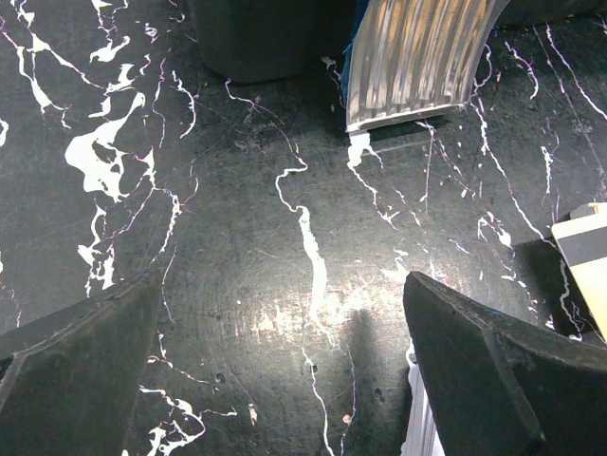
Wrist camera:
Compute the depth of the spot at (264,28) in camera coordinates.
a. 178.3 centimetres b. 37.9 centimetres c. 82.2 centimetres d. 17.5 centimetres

d. 17.5 centimetres

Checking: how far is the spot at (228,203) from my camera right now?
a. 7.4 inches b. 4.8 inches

a. 7.4 inches

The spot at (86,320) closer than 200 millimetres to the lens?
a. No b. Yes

b. Yes

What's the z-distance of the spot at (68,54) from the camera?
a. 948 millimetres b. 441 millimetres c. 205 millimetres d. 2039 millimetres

c. 205 millimetres

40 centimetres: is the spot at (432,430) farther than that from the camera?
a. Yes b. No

b. No

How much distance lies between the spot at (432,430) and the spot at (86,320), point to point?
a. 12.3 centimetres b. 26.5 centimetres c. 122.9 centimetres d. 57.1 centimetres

a. 12.3 centimetres

